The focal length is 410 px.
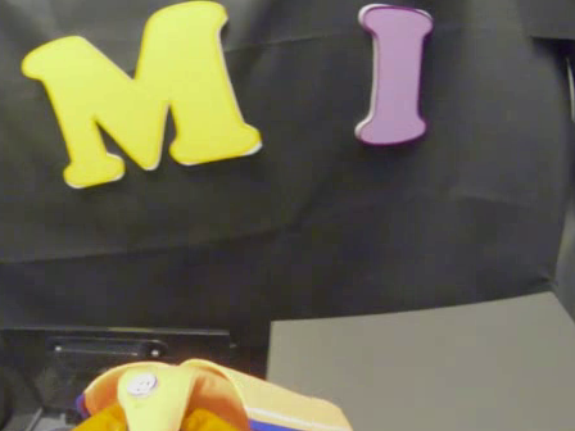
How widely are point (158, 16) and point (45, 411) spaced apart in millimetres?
779

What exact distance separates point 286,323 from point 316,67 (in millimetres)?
450

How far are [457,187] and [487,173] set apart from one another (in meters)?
0.071

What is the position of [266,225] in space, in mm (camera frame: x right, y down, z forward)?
(-38, 20, 754)

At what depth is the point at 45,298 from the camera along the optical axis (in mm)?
780

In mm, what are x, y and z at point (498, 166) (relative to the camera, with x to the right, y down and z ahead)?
(420, -110, 717)

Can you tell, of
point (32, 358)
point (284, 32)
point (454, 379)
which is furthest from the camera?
point (284, 32)

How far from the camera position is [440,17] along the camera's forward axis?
23.82 inches

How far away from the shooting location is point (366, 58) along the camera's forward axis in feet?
2.079

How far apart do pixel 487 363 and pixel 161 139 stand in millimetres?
595

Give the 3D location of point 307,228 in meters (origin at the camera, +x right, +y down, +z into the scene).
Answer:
(0.038, 0.028, 0.768)

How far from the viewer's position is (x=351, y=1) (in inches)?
23.03

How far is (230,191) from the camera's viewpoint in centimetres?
71.5

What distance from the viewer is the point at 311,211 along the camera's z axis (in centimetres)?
75.3

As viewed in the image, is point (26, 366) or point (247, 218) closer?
point (26, 366)

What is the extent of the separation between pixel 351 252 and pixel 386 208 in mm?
120

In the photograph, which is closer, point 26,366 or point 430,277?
point 26,366

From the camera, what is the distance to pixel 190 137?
65.5 centimetres

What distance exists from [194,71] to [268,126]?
0.518ft

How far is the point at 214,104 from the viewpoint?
633 millimetres

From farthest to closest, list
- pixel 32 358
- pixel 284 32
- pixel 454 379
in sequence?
pixel 284 32 > pixel 32 358 > pixel 454 379

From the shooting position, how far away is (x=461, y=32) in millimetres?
617
